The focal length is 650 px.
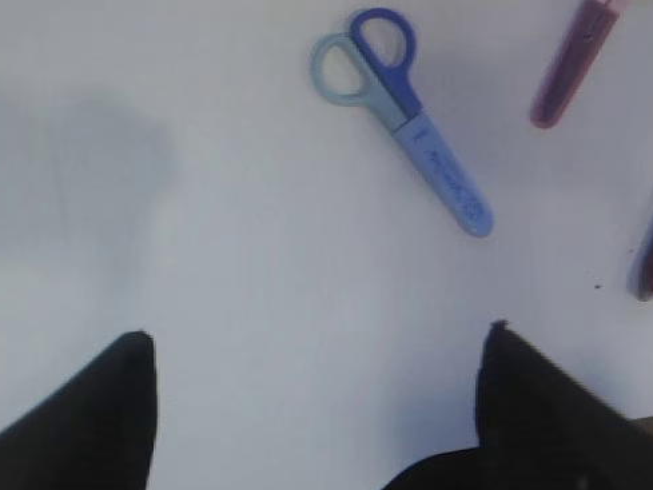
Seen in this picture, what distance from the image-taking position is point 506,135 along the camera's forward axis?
32.7 centimetres

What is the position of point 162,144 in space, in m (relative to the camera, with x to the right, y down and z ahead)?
(-0.075, -0.045, 0.294)

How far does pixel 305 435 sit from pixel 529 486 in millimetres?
221

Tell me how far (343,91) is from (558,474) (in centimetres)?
24.4

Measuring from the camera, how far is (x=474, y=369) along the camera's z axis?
1.074 feet

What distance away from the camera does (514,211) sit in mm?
329

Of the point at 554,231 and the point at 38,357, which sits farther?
the point at 554,231

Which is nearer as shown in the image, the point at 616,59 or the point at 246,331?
the point at 246,331

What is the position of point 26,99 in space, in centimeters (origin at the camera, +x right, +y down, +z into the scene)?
(-13.2, -6.4, 28.2)

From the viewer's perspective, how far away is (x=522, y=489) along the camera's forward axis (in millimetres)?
103

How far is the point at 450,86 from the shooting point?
32.0 cm

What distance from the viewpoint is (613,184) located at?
0.339 metres

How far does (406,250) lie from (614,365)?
0.123m

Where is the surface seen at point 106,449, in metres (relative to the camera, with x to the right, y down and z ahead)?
(-0.031, 0.029, 0.095)

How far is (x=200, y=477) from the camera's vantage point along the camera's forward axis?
0.302 metres

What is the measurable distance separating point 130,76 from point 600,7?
0.767 ft

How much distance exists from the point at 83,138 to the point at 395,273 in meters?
0.157

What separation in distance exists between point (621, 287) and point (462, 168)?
4.04 inches

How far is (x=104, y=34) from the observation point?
288 mm

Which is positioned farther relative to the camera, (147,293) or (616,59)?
(616,59)

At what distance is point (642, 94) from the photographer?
34.0 centimetres
